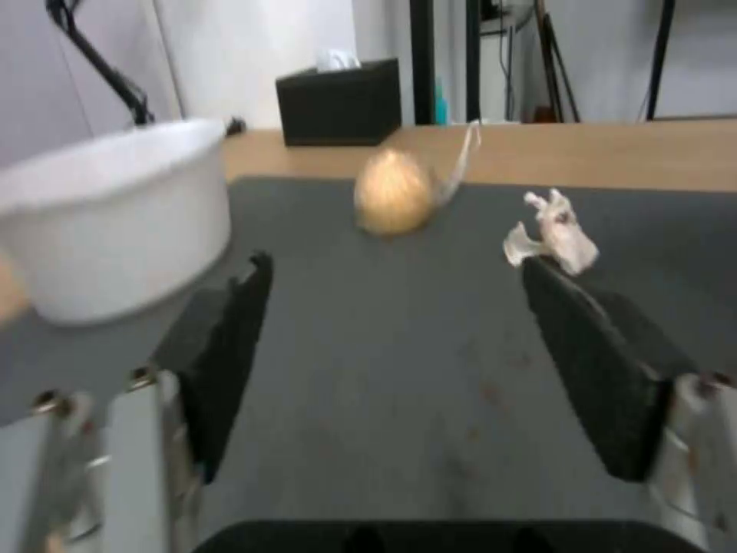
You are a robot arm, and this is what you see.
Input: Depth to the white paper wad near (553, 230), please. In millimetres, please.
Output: Around 298 mm
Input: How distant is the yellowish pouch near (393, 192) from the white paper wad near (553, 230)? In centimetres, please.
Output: Around 14.7 cm
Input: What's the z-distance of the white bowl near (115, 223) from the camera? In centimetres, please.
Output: Around 29.5 cm
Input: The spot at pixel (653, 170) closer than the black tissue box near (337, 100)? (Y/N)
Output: Y
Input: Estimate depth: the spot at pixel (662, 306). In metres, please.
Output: Around 0.255 m
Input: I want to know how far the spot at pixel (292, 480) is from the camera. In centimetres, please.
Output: Around 19.9 cm
